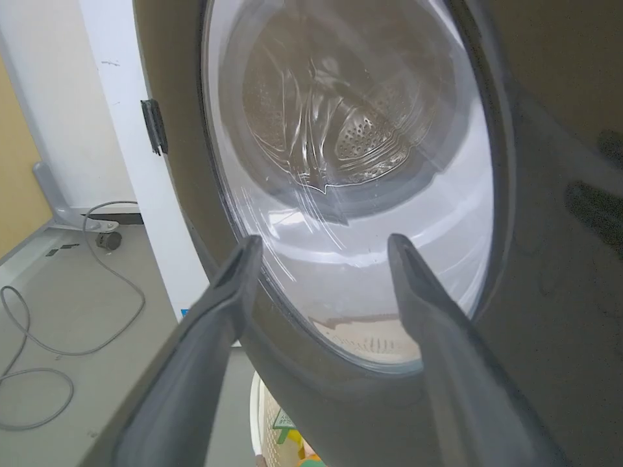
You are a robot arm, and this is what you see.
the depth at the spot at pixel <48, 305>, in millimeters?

That's 797 millimeters.

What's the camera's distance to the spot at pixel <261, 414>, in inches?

It's roughly 16.5 inches from the lens.

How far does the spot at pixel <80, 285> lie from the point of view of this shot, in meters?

About 0.855 meters.

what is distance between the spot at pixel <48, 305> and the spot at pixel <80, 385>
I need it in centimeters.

Somewhere around 29.3 centimeters.

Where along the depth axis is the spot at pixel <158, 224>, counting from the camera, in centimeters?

48.0 centimeters from the camera.

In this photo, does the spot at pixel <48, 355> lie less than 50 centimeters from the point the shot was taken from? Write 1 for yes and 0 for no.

0

